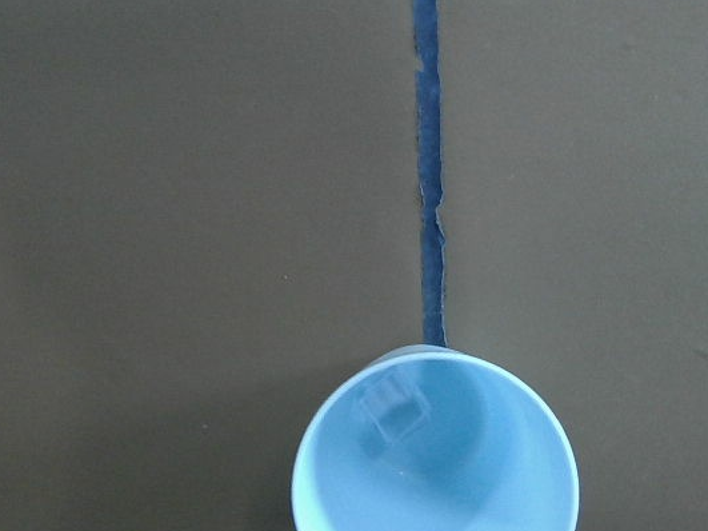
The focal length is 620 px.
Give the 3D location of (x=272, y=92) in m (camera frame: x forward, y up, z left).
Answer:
(0.249, 0.069, 0.033)

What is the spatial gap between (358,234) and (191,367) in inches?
3.43

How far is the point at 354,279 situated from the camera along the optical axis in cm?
24.9

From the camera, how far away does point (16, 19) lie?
25.5cm

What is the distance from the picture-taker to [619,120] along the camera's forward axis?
0.790 feet

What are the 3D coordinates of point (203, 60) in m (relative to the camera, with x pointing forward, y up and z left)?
(0.250, 0.082, 0.060)

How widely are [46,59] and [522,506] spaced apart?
247 mm

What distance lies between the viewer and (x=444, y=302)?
0.247 meters

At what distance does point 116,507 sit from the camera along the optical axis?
0.256 m

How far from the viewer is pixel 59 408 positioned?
0.843ft

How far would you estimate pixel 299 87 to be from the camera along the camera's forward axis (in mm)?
248

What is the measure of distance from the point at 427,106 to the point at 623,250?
9.7 cm

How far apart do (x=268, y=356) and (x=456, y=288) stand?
0.266 ft

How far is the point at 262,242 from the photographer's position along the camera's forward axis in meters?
0.251

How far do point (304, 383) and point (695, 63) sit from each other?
200 mm

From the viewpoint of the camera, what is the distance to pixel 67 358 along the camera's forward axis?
25.6cm

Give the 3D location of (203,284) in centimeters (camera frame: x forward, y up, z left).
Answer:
(25.2, -0.8, 6.1)

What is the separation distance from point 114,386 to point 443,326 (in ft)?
0.449
